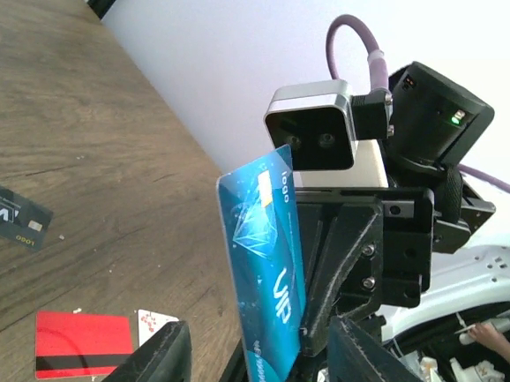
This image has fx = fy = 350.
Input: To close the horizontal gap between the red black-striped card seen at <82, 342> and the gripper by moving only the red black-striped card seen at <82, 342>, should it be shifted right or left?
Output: right
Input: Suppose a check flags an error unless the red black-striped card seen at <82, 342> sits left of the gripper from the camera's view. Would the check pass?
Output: yes
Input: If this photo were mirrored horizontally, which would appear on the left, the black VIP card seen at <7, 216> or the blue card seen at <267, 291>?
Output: the blue card
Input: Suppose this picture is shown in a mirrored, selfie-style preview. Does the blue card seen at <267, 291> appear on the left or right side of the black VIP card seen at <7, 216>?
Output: left
